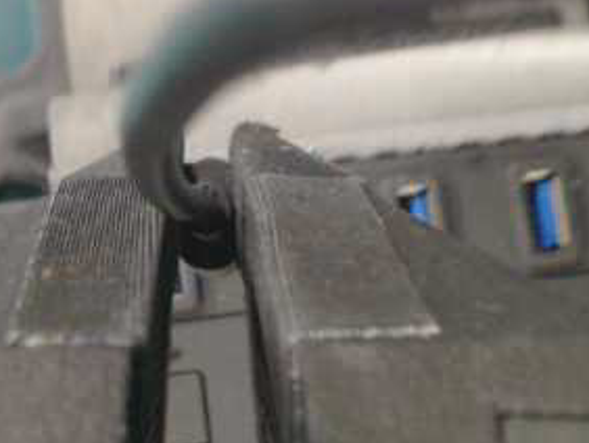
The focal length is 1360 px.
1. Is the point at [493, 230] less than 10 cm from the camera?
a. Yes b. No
b.
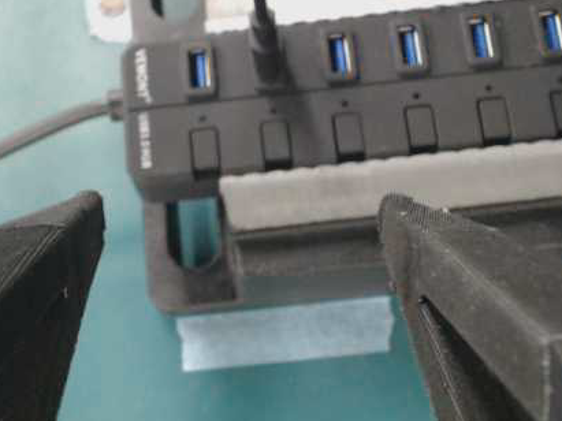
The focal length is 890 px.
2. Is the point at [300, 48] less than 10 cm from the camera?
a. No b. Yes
a.
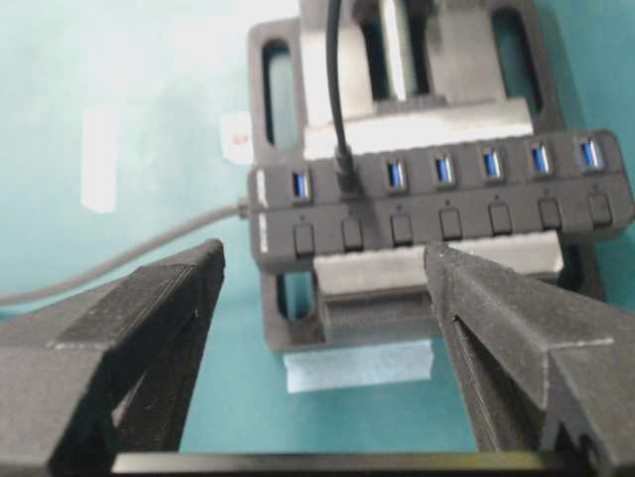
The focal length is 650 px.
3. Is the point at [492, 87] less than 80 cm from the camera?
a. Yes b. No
a.
